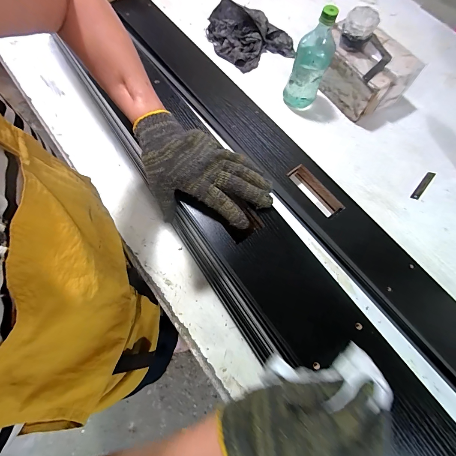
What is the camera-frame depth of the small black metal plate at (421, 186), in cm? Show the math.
Edge pixels: (432, 172), (413, 199)
Real size parallel to the image plane ≈ 7.6 cm
Apparent size = √((432 − 413)² + (199 − 172)²) = 33 px
Focal length ≈ 260 px
Distance = focal length × real size ÷ apparent size = 260 × 7.6 ÷ 33 = 59.9 cm
